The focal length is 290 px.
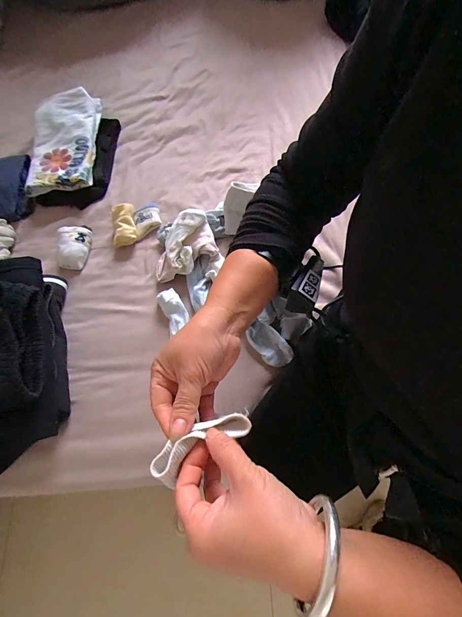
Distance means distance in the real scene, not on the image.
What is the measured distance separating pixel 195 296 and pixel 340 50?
2.239 ft

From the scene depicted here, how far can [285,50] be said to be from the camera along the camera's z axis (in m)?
0.73

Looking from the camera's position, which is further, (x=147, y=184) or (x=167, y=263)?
(x=147, y=184)

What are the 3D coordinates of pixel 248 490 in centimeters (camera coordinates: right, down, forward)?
(1.1, 12.1, 19.1)

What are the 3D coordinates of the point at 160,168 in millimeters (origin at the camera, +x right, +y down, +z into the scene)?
(-155, -308, 633)

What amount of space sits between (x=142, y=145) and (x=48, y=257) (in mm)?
327

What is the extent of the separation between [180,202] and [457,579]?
0.62 meters

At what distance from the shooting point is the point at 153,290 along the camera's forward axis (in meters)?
0.55

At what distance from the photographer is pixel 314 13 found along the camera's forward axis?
0.71 m

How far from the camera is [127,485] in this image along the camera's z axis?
1.578 feet

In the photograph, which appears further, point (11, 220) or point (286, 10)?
point (286, 10)

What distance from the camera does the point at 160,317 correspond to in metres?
0.54

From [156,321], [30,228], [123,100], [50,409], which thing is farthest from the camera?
[123,100]

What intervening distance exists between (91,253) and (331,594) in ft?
1.98

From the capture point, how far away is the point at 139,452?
0.48 meters

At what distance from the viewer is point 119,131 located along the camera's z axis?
0.66 metres

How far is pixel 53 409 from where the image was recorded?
0.45 m

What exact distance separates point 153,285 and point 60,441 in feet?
1.00

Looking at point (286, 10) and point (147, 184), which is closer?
point (147, 184)

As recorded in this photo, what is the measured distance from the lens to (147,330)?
0.52 metres

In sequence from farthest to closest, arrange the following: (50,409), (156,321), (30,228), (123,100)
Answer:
(123,100) > (30,228) > (156,321) > (50,409)

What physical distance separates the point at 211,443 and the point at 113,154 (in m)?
0.66

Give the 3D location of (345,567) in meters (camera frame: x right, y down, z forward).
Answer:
(0.067, 0.150, 0.167)
